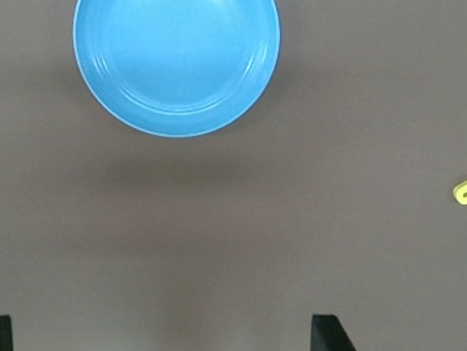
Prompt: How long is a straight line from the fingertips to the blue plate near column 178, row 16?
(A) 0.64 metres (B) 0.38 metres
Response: B

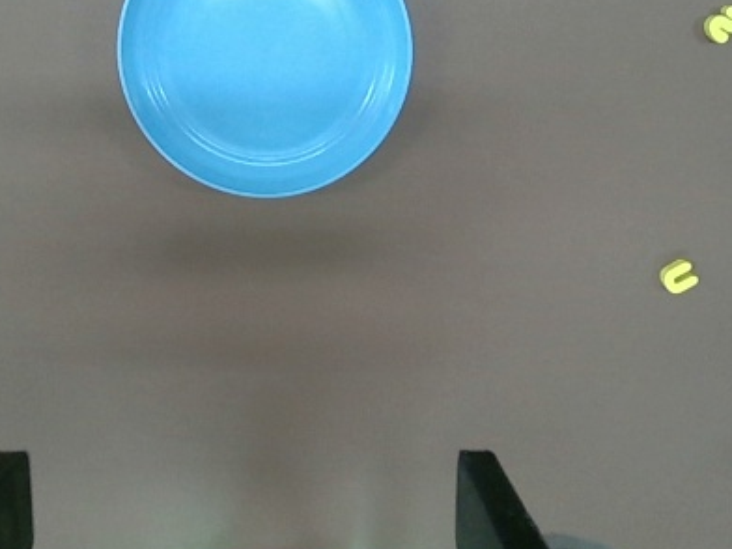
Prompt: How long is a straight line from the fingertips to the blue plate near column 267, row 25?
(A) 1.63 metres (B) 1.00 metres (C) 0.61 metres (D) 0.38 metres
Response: D

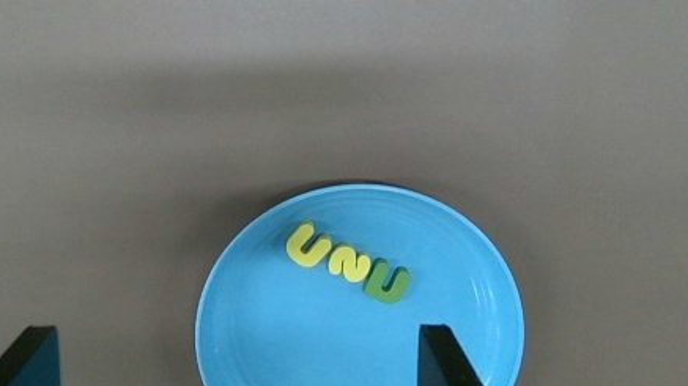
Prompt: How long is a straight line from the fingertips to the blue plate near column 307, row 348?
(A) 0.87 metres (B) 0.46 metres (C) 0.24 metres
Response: C

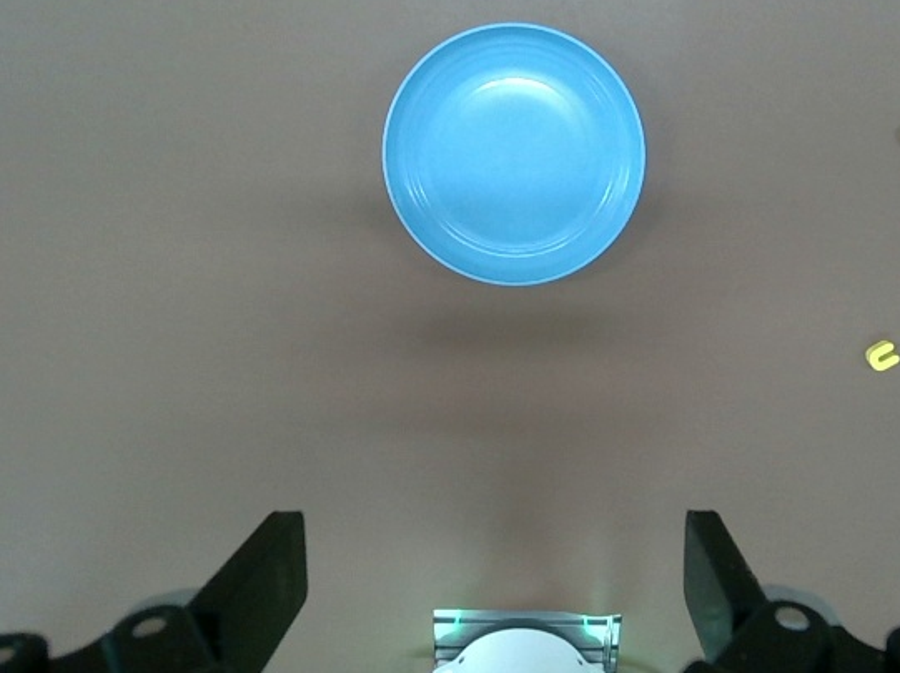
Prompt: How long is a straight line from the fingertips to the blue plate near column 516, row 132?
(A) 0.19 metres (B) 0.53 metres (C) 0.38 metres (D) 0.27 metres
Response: C

